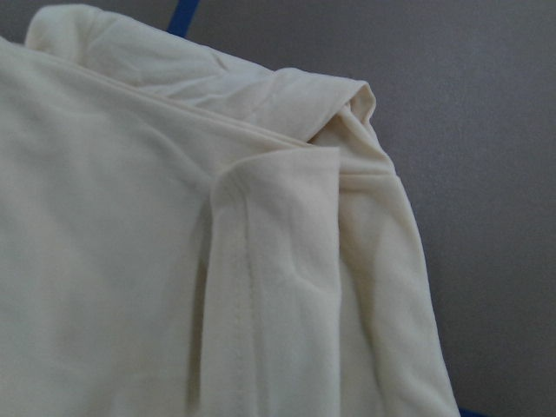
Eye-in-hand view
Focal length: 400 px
- Now determine: pixel x=205, y=341 or pixel x=413, y=111, which is farther from the camera?
A. pixel x=205, y=341
B. pixel x=413, y=111
- B
- What depth does the camera see pixel x=290, y=333 at?
A. 14.7 centimetres
B. 29.6 centimetres
C. 20.9 centimetres
- A
- How far from the camera would you say pixel x=295, y=208 is?
A. 10.5 centimetres
B. 15.6 centimetres
- B
- Taking depth into account, what's the distance between pixel x=295, y=208 and pixel x=34, y=24?
A. 26.3 centimetres
B. 13.6 centimetres
C. 98.8 centimetres
D. 51.0 centimetres
- B
- How far is pixel x=413, y=111 away from pixel x=205, y=341?
A. 14.0 centimetres
B. 7.6 centimetres
- A
